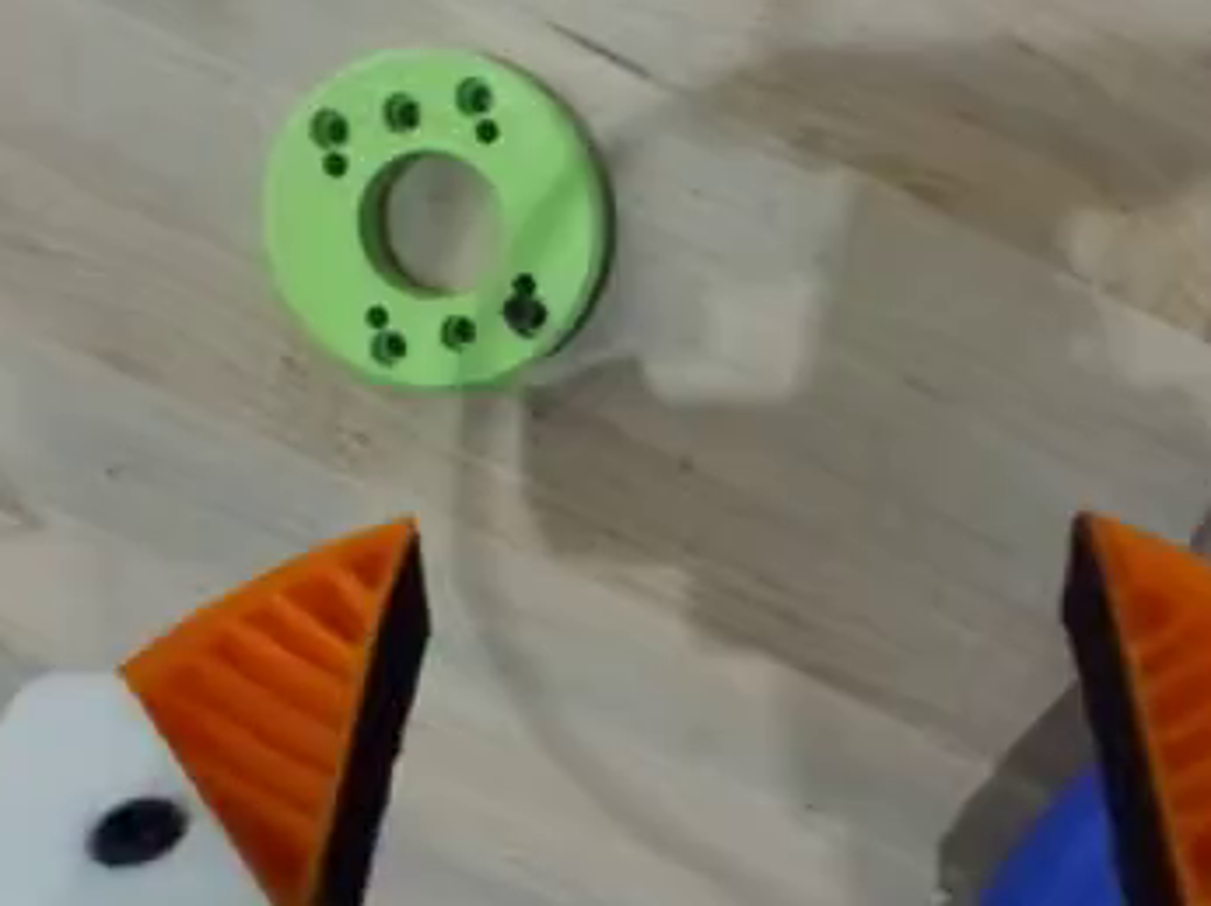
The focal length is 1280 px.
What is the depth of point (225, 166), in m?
0.347
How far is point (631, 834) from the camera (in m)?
0.392
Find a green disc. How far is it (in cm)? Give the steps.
Position in the image: (407, 106)
Opposite edges: (267, 218), (607, 218)
Size in the image = 607 - 267 = 340 px
Real size: about 8.8 cm
Distance = focal length * real size / size in the image = 1280 * 8.8 / 340 = 33.1 cm
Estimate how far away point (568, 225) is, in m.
0.330
